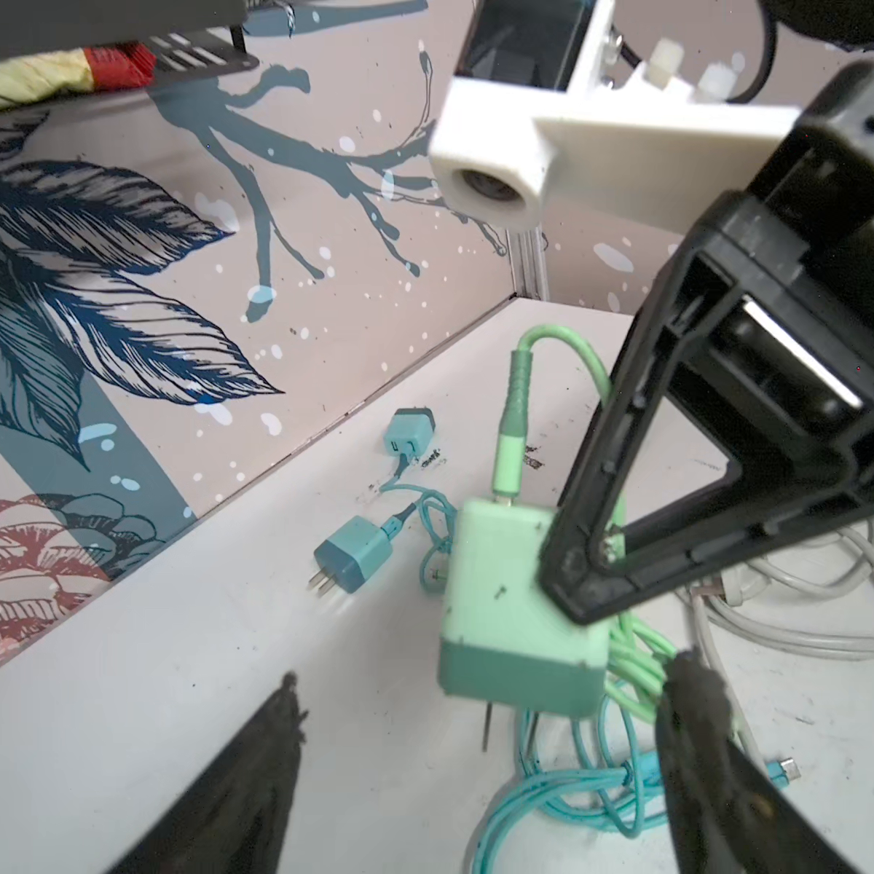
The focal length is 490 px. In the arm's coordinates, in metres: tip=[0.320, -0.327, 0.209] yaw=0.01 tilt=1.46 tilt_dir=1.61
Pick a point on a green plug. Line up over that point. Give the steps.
Green plug: at (514, 612)
Going straight down, the gripper lands: below the picture
Offset right in the picture ≈ 0.010 m
Offset up in the picture ≈ 0.024 m
Picture right, in the arm's axes = (cos(yaw), sin(yaw)) = (cos(0.01), sin(0.01)) = (1.000, 0.010)
Picture up, in the arm's axes = (-sin(yaw), cos(yaw)) = (-0.010, 1.000)
Move = offset right · picture right + offset up · picture up = 0.010 · (1.000, 0.010) + 0.024 · (-0.010, 1.000) = (0.010, 0.024) m
New position = tip + move = (0.320, -0.327) + (0.010, 0.024) = (0.330, -0.303) m
Distance to move = √(0.010² + 0.024²) = 0.026 m
Lined up to begin with (within 0.02 m)? 0.026 ≥ 0.02, so no
